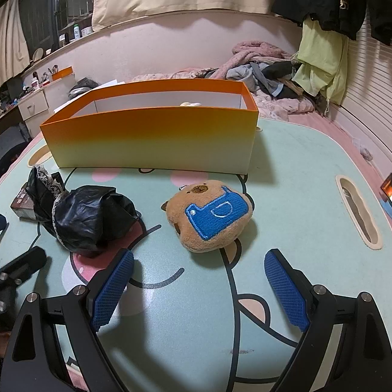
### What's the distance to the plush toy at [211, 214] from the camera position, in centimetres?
The camera is 10.9 cm from the plush toy at [211, 214].

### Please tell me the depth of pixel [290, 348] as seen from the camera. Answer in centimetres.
Looks like 7.2 cm.

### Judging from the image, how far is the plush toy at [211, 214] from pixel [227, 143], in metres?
That's roughly 0.076 m.

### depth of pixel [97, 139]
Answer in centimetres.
Roughly 16.7 cm from the viewpoint.

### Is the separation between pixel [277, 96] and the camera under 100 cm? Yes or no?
yes

